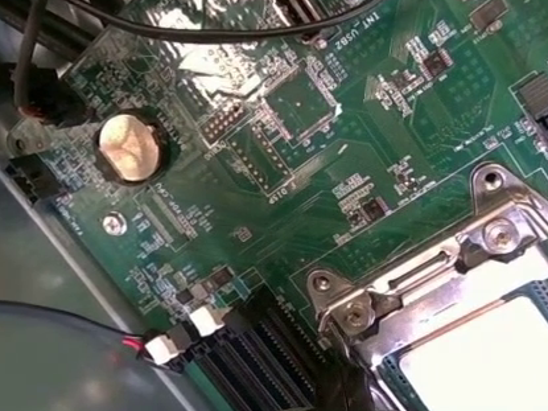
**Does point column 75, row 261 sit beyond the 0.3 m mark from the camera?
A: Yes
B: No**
B

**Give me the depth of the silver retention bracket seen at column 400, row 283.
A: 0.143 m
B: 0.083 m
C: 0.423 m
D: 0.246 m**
A

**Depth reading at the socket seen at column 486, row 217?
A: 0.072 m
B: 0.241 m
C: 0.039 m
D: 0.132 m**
D

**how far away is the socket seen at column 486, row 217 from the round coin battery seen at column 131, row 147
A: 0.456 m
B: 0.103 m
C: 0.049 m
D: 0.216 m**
B

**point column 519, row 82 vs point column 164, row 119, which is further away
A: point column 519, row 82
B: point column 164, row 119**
B

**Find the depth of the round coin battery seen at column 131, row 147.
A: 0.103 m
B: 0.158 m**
B

